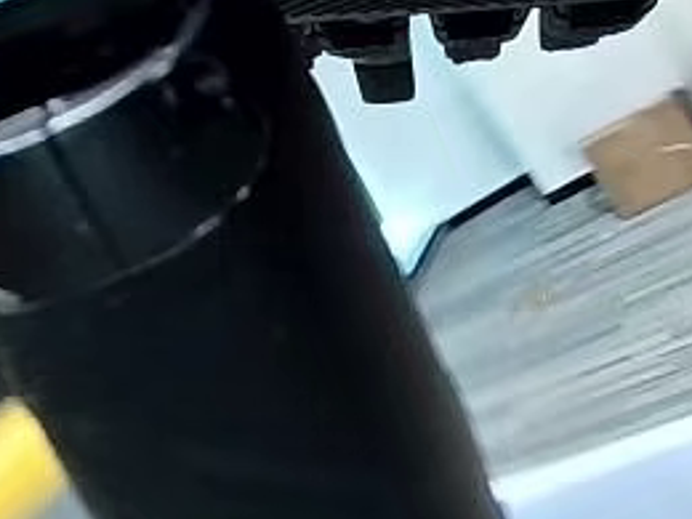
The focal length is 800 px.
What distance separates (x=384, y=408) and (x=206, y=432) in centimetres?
1.5

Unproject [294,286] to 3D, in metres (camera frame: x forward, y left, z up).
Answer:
(0.061, 0.004, -0.002)

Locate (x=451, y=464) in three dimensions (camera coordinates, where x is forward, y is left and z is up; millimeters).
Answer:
(73, -10, -18)

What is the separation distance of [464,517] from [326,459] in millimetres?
16

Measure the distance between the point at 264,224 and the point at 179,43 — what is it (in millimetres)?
14

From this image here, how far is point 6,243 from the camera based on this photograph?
0.057 metres

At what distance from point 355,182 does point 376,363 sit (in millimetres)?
15

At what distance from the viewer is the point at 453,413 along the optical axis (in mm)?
75

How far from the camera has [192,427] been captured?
64 millimetres

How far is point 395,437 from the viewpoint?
0.223ft

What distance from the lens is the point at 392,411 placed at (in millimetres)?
68

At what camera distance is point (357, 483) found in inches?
2.65

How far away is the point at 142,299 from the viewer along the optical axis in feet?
0.191

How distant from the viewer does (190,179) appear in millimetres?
56

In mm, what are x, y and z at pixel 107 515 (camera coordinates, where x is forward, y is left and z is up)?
(70, 20, -21)

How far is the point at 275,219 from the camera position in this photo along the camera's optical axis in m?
0.059
